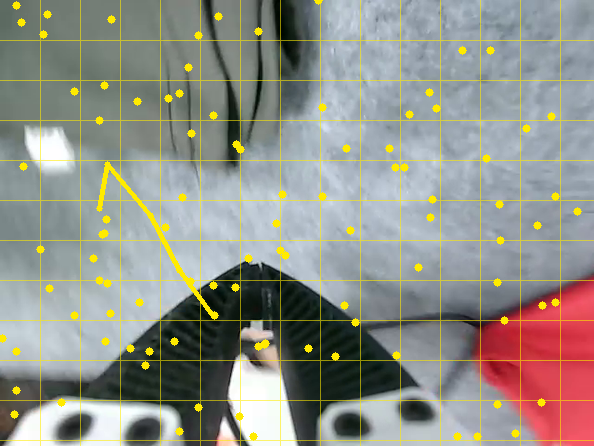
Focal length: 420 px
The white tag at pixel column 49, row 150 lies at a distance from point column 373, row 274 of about 16 centimetres.
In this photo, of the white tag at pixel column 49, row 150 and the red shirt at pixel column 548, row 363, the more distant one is the red shirt.
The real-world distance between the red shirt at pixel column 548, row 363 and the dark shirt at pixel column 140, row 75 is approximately 23 centimetres.
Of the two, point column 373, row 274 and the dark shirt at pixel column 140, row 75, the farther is point column 373, row 274.
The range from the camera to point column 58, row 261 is 21 centimetres.
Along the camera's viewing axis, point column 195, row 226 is 20 centimetres out.
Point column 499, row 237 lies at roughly 19 centimetres from the camera.
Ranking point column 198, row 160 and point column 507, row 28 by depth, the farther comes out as point column 198, row 160.
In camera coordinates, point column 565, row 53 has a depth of 15 centimetres.
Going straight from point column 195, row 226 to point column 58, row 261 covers 8 centimetres.
